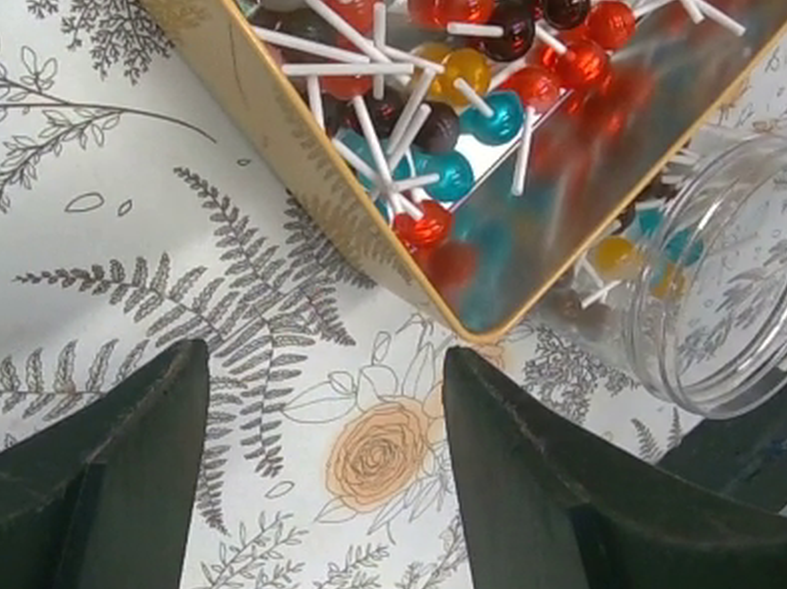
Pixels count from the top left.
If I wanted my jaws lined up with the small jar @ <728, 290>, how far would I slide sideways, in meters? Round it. 0.17 meters to the right or so.
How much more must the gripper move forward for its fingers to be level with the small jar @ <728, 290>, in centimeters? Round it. 12 centimeters ahead.
